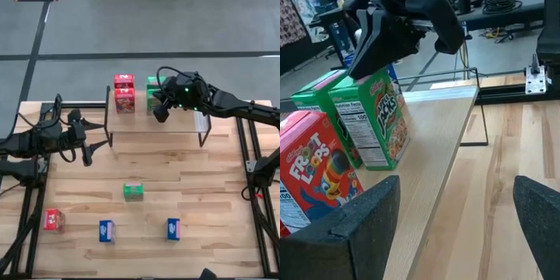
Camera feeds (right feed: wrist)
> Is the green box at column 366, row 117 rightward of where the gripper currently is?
No.
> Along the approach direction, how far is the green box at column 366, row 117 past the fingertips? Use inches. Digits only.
7.3
